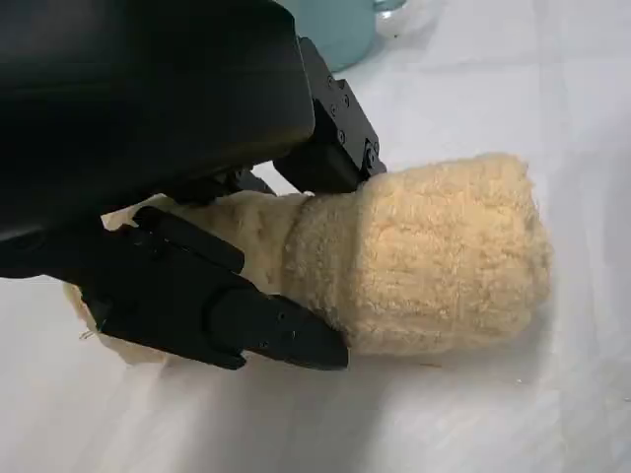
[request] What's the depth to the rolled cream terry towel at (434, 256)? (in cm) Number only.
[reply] 11.4
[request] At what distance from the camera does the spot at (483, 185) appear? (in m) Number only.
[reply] 0.116
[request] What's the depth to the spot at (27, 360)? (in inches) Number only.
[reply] 8.6
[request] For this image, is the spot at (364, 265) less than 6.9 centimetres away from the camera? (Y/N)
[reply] N.
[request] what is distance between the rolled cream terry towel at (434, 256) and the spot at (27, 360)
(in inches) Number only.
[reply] 9.2
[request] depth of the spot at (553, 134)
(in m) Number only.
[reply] 0.186
